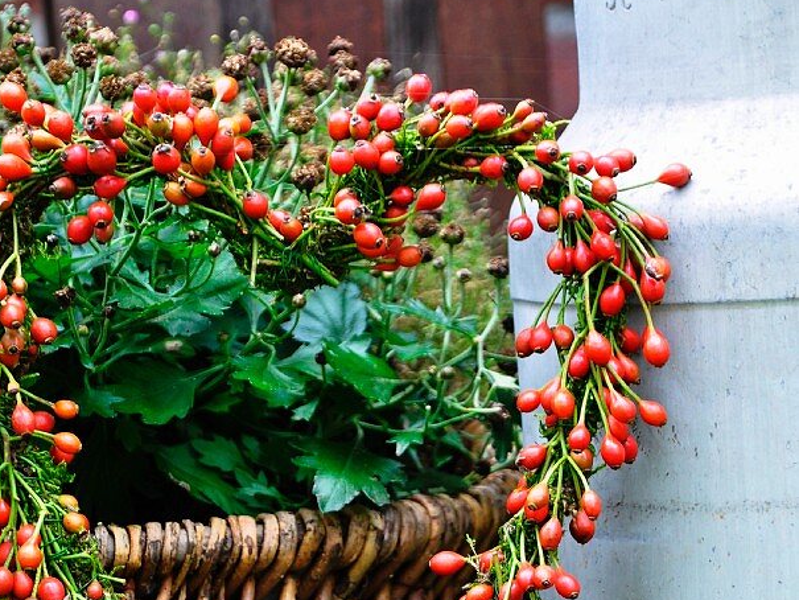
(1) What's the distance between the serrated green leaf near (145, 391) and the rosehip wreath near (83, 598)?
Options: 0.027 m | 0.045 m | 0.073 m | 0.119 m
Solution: 0.119 m
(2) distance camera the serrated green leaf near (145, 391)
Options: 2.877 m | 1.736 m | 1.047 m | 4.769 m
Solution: 1.047 m
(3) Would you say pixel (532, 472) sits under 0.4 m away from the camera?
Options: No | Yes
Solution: No
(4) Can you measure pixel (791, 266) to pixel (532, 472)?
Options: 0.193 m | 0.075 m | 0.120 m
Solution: 0.120 m
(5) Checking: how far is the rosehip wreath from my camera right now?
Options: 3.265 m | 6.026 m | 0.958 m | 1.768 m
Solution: 0.958 m
